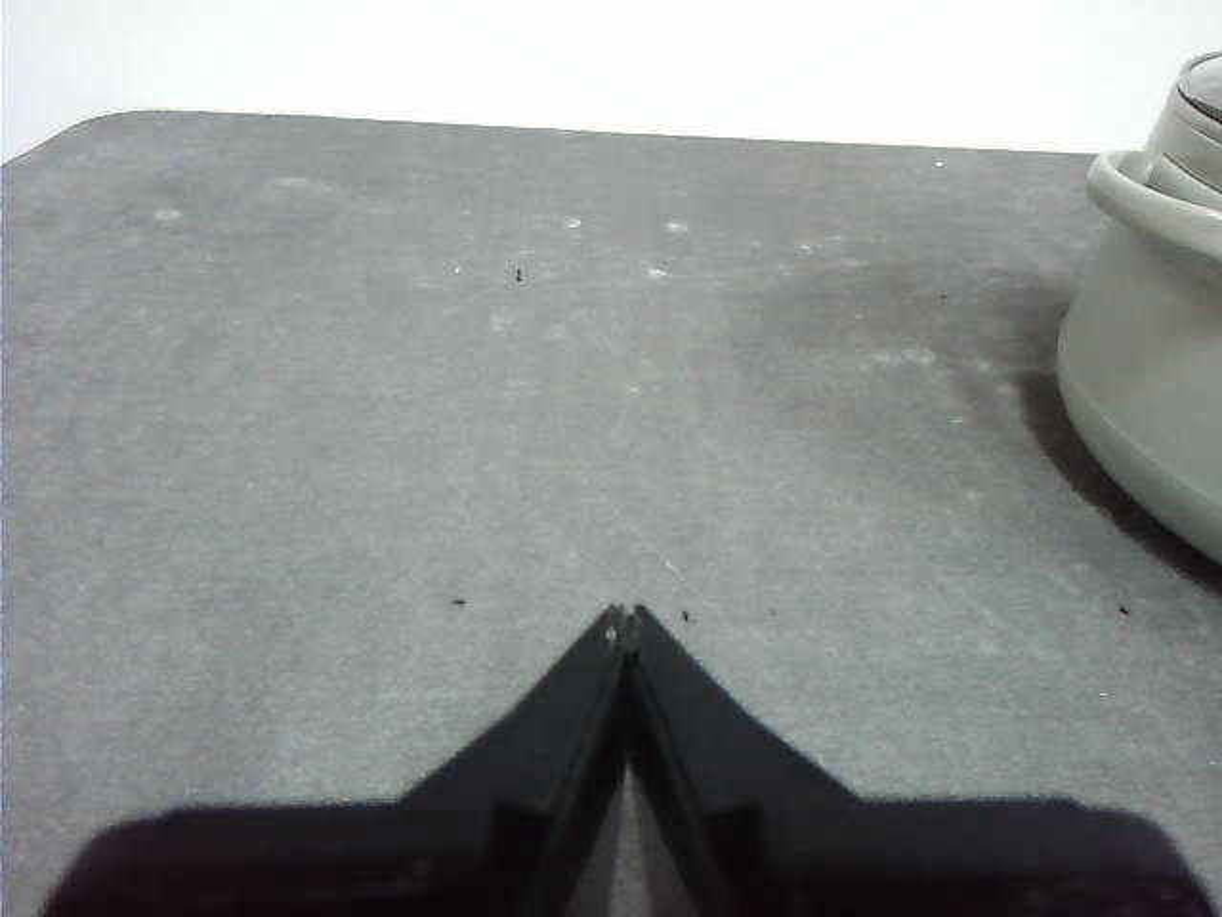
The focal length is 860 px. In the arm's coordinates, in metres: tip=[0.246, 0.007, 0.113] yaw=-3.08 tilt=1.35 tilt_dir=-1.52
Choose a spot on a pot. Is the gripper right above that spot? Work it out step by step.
Pot: at (1138, 352)
Spot straight below the gripper: below the picture
Gap right in the picture ~ 0.178 m
Gap up in the picture ~ 0.185 m
Picture right, in the arm's axes = (cos(yaw), sin(yaw)) = (cos(-3.08), sin(-3.08)) = (-0.998, -0.062)
Picture up, in the arm's axes = (-sin(yaw), cos(yaw)) = (0.062, -0.998)
Move = gap right * picture right + gap up * picture up = 0.178 * (-0.998, -0.062) + 0.185 * (0.062, -0.998) = (-0.166, -0.196) m
Target = tip + move = (0.246, 0.007) + (-0.166, -0.196) = (0.080, -0.189) m
Distance to move = sqrt((-0.166)**2 + (-0.196)**2) = 0.257 m
Lined up (within 0.02 m)? 0.257 >= 0.02, so no
